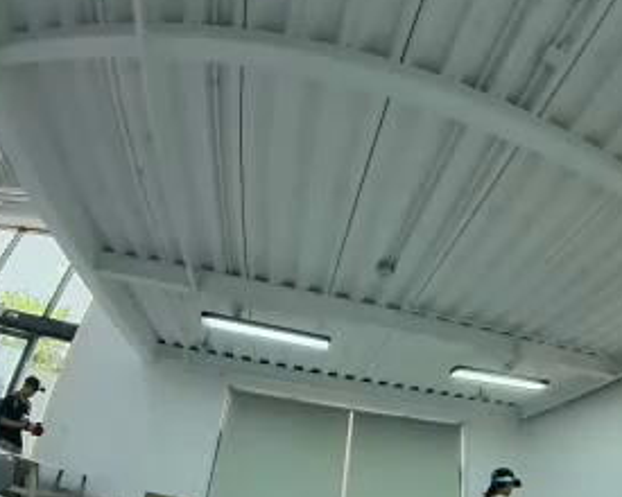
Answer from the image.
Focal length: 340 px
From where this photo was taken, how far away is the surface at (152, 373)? 4.16m
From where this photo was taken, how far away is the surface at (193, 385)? 4.14m
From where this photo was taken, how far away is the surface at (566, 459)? 3.00m
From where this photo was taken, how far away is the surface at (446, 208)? 2.03m
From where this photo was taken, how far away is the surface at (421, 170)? 1.88m
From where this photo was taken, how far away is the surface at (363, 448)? 3.96m
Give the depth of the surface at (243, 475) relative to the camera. 3.58m
